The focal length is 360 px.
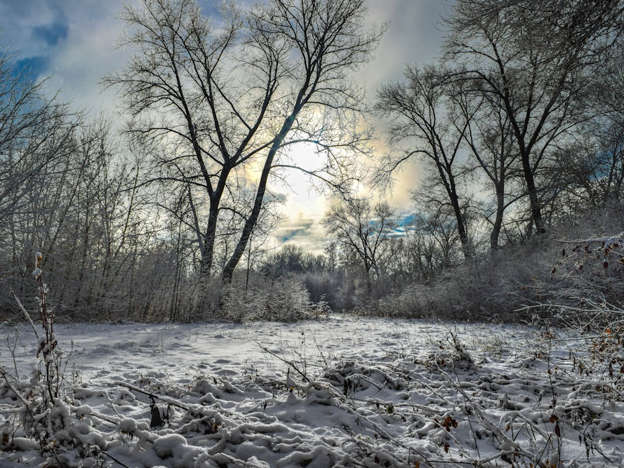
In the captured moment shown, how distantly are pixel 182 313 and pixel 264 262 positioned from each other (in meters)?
9.61

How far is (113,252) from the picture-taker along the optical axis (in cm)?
1277

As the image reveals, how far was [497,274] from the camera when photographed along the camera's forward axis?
12525 mm

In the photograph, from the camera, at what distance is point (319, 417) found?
3.02m

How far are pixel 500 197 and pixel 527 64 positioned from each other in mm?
12144

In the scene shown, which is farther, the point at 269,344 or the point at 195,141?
the point at 195,141

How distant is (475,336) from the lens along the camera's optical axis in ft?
24.4

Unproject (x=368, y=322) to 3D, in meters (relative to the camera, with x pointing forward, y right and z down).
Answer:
(13.42, 2.18, 3.37)

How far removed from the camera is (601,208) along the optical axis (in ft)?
35.0

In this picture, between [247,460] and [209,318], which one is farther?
[209,318]

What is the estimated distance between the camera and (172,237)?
14166mm

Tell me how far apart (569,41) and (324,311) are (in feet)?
43.3

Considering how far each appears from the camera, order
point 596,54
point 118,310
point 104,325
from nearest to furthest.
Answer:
point 596,54
point 104,325
point 118,310

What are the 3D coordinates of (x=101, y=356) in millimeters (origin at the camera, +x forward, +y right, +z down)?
(5377, -3101, 1807)

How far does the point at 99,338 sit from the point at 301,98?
1168 centimetres

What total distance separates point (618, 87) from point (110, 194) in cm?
1673

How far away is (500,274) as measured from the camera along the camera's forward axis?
40.0ft

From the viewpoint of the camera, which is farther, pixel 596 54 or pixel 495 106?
pixel 495 106

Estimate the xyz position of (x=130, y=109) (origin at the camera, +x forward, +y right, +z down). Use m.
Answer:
(14.46, -7.19, -4.97)

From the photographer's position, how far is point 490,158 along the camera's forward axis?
18.2m

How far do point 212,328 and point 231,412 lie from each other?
7822 mm

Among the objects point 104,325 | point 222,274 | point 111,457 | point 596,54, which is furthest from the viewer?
point 222,274

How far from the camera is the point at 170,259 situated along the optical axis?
42.8 feet
